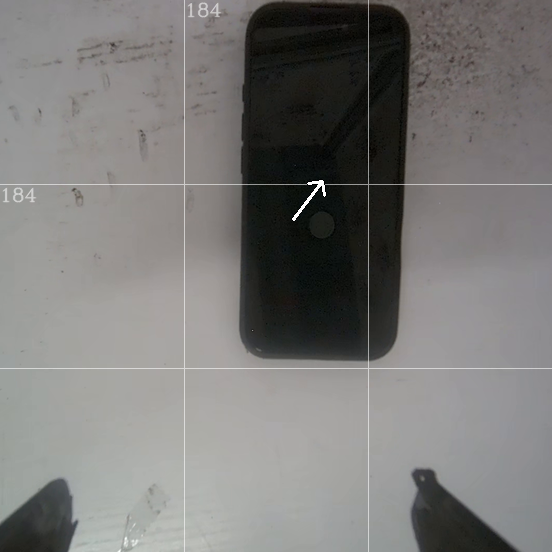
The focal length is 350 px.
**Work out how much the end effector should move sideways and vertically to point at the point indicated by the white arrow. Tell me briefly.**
Move the gripper 41 mm to the right and 58 mm up.

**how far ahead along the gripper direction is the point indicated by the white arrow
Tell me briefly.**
That'd be 107 mm.

